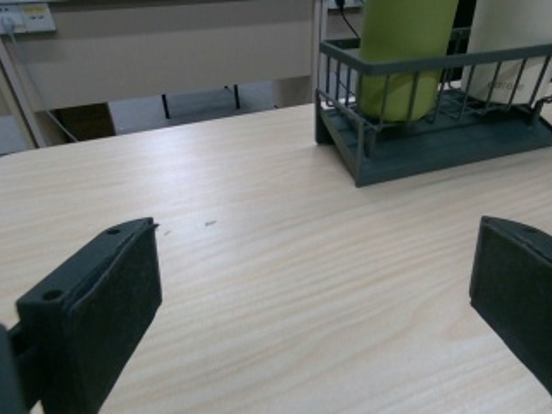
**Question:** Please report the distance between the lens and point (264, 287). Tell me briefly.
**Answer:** Roughly 23.2 centimetres from the viewpoint.

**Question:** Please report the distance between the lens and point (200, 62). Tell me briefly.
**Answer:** Roughly 152.2 centimetres from the viewpoint.

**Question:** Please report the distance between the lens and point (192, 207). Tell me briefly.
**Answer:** Roughly 30.5 centimetres from the viewpoint.

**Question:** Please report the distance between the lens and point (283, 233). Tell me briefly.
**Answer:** Roughly 27.3 centimetres from the viewpoint.

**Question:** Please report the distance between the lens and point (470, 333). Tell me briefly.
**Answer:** Roughly 19.8 centimetres from the viewpoint.

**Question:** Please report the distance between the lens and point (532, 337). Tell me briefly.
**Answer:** Roughly 7.6 centimetres from the viewpoint.

